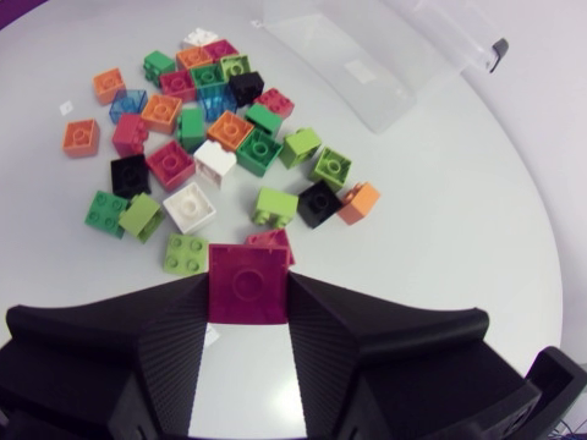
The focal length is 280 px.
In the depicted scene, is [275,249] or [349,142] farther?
[349,142]

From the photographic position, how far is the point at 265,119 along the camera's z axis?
0.241m

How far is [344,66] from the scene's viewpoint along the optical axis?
0.278m

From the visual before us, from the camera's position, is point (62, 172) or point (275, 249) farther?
point (62, 172)

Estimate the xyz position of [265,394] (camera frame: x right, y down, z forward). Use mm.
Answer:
(-18, 149, 204)

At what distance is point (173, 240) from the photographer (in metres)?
0.195

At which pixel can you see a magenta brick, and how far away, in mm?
(247, 284), 103 mm

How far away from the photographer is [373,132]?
316 millimetres

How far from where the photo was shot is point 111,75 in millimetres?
221

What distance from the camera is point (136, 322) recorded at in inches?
1.76

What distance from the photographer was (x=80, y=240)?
0.623 ft

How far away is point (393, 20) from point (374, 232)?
0.206 metres

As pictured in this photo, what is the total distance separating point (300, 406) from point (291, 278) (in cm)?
18.2

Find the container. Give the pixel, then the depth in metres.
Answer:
(385, 55), 0.225 metres

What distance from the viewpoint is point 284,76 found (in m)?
0.304

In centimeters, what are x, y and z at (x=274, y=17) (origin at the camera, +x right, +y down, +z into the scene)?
(-1.5, -26.3, 29.4)

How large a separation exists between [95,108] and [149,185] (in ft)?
0.417

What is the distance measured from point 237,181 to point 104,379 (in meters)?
0.226

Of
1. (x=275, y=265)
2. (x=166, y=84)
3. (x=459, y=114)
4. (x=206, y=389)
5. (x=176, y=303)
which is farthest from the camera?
(x=459, y=114)
